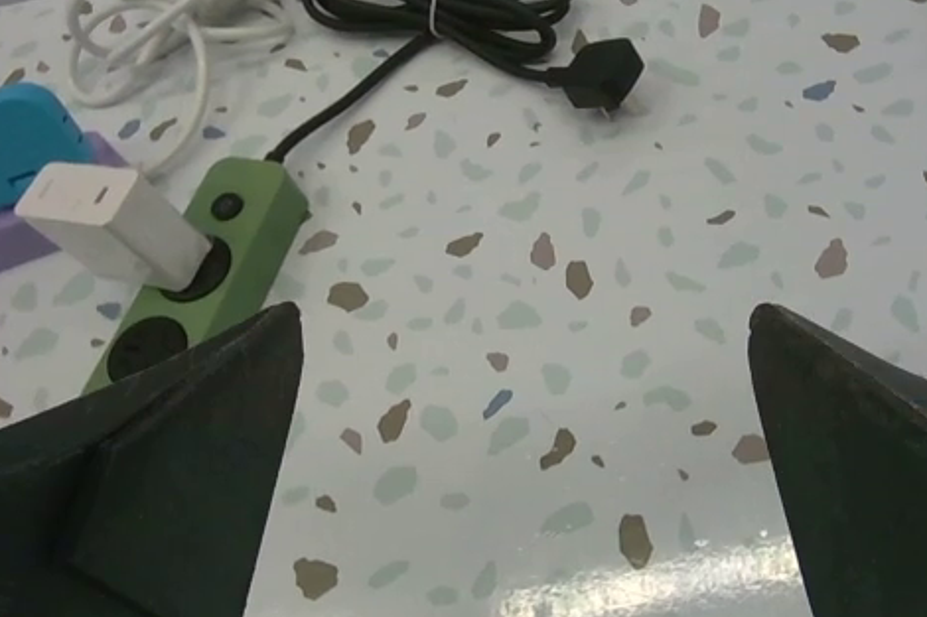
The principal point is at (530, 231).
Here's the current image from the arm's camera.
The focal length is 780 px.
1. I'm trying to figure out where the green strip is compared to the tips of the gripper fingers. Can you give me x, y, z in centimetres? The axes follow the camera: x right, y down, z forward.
-15.2, -0.1, 21.1
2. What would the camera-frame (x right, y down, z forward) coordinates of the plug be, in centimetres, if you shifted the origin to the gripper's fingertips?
3.5, -9.7, 23.7
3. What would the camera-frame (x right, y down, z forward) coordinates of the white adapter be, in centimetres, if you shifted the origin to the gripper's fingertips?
-16.8, -2.2, 16.0
